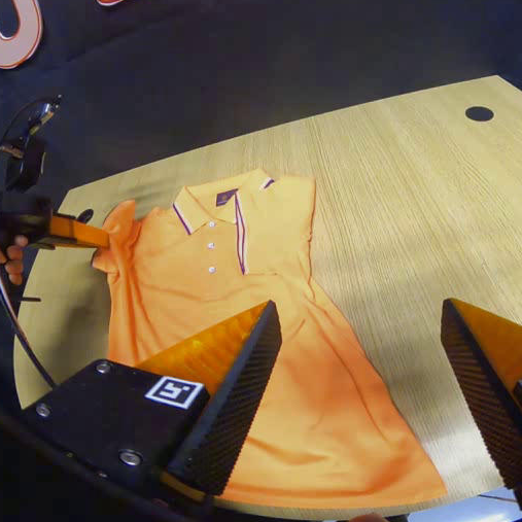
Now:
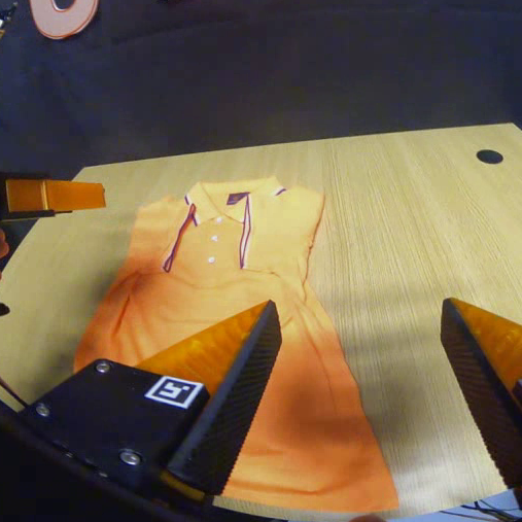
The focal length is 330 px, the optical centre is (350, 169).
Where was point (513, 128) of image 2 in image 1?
[498, 80]
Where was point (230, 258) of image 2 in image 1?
[230, 265]
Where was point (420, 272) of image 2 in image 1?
[427, 250]
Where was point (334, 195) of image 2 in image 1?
[324, 177]
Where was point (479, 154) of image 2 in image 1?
[468, 113]
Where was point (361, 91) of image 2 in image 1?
[334, 64]
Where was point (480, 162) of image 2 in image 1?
[470, 120]
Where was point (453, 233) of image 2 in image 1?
[455, 204]
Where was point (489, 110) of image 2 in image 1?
[472, 65]
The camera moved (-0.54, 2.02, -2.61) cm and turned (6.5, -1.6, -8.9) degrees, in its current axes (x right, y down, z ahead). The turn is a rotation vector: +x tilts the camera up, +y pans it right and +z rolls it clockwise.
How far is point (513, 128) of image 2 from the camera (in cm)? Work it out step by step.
Same point in image 1: (498, 80)
Lens distortion: too large to triangulate
Depth ~ 69.2 cm
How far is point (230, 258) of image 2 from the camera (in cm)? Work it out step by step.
Same point in image 1: (230, 265)
Lens distortion: too large to triangulate
Depth ~ 38.6 cm
